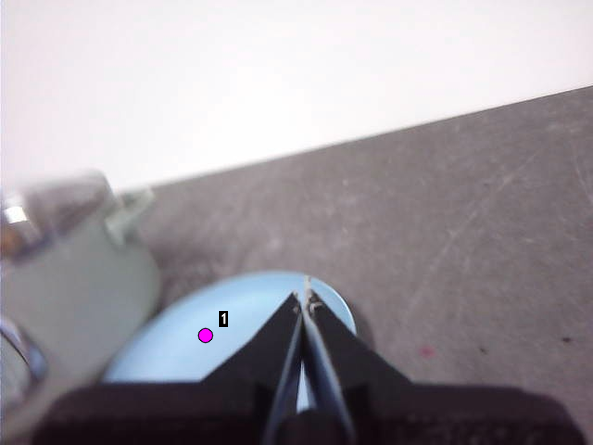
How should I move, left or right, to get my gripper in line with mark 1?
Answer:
left
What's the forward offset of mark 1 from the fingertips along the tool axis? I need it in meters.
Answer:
0.199
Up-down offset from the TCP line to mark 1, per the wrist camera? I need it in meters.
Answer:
down by 0.160
